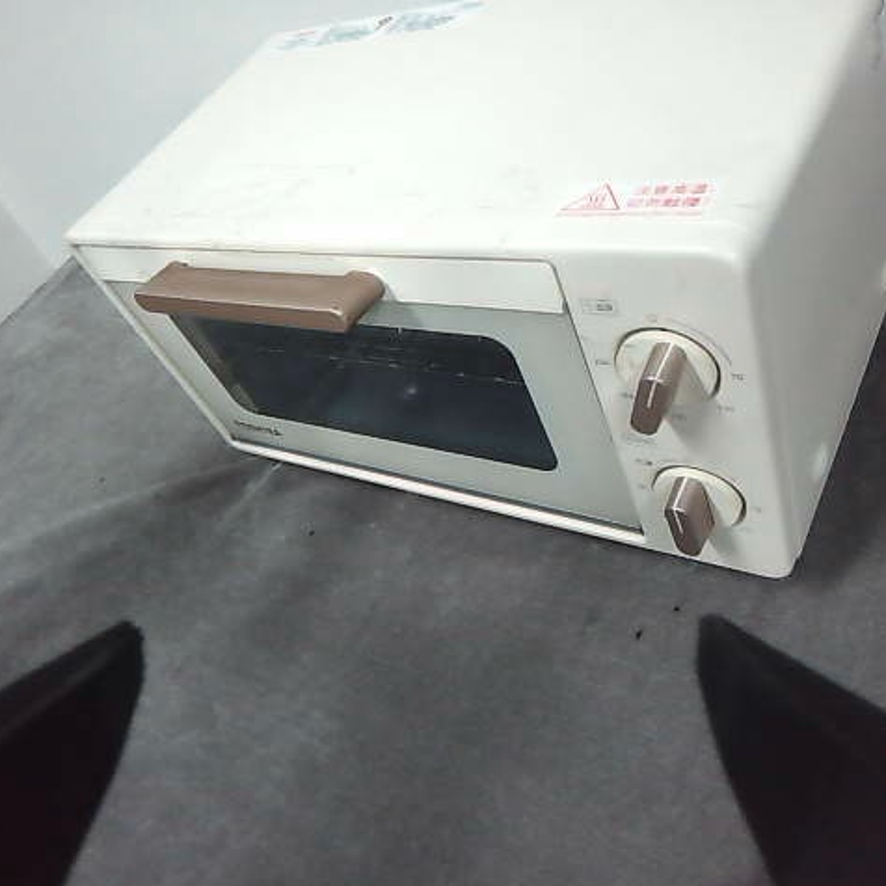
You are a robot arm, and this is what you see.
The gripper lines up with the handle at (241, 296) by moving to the left.
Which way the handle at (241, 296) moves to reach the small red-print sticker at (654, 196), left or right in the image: right.
